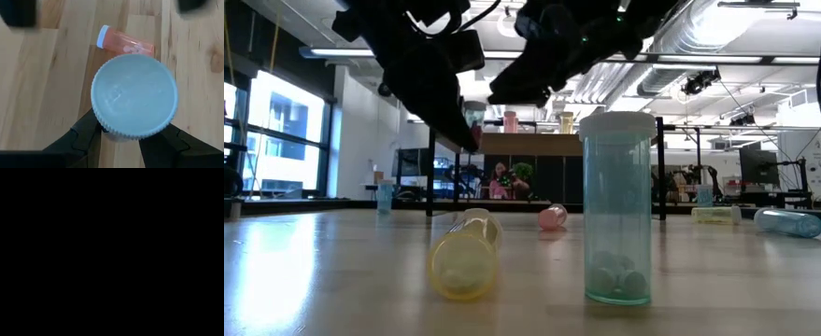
The pink-orange bottle @ column 128, row 42 lies at roughly 8.5 inches from the camera.
The camera is separated from the small white-capped medicine bottle @ column 133, row 95 by 2.6 inches.
The segment joining the small white-capped medicine bottle @ column 133, row 95 and the spot at column 38, row 120 has a length of 6.2 inches.
For the spot at column 182, row 36 versus the spot at column 114, row 110, closer to the camera is the spot at column 114, row 110.
From the lens, the spot at column 211, row 23 is about 9.0 inches away.
From where the picture was taken, the spot at column 134, row 10 is about 9.3 inches away.
In this image, the depth of the spot at column 27, row 158 is roughly 1.3 inches.
When the spot at column 38, row 120 and the spot at column 114, row 105 are compared by camera distance, the farther is the spot at column 38, row 120.
